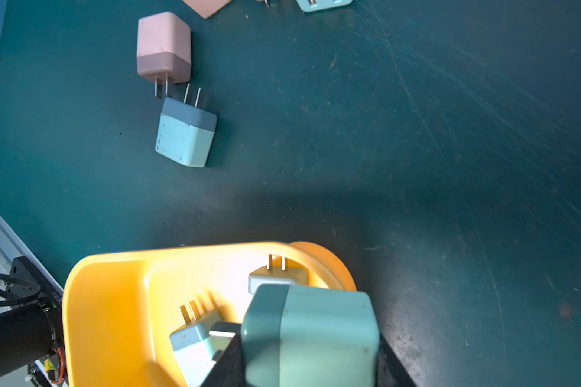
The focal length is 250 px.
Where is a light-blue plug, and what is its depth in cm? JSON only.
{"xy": [323, 358], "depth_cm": 7.9}
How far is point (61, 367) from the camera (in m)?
0.300
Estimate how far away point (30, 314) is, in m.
0.286
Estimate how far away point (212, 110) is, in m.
0.224
